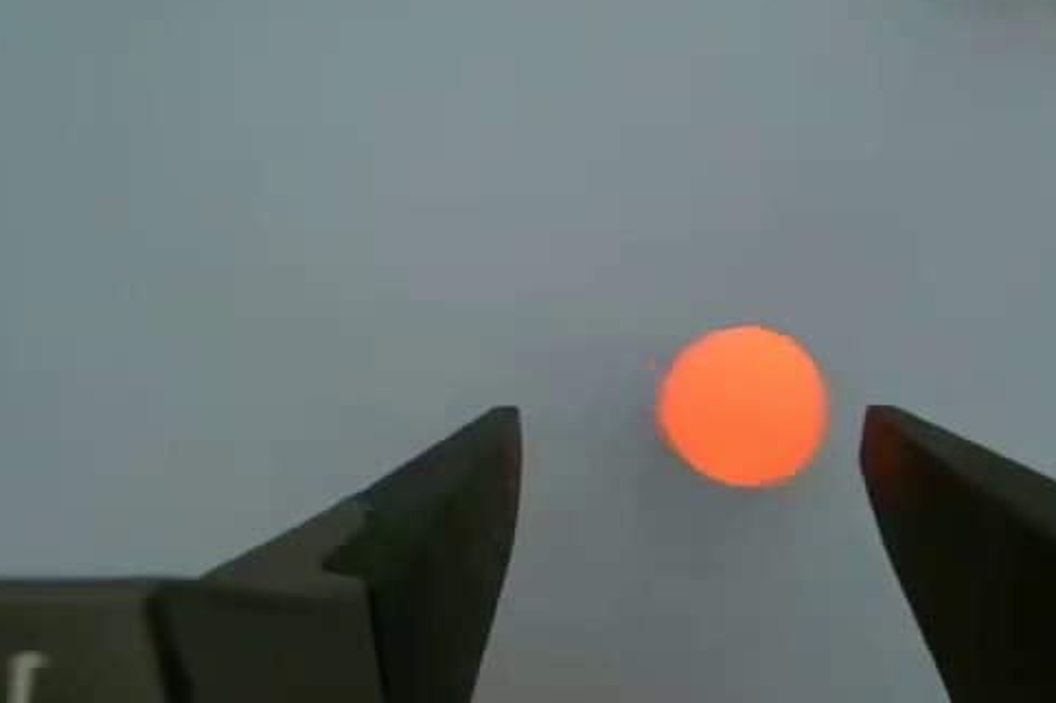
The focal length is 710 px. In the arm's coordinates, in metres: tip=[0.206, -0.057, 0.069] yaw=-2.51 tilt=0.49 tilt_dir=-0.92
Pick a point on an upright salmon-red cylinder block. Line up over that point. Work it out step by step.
Upright salmon-red cylinder block: pixel (741, 406)
Where the gripper would land: (683, 428)
Error right in the image: about 0.010 m
Error up in the image: about 0.004 m
Image right, in the arm's axes = (cos(yaw), sin(yaw)) = (cos(-2.51), sin(-2.51)) = (-0.807, -0.590)
Image up, in the arm's axes = (-sin(yaw), cos(yaw)) = (0.590, -0.807)
Move = error right * image right + error up * image up = 0.010 * (-0.807, -0.590) + 0.004 * (0.590, -0.807) = (-0.006, -0.009) m
Goal = tip + move = (0.206, -0.057) + (-0.006, -0.009) = (0.200, -0.066) m
Length of the move = sqrt((-0.006)^2 + (-0.009)^2) = 0.011 m
Lined up already (within 0.02 m)? 0.011 < 0.02, so yes
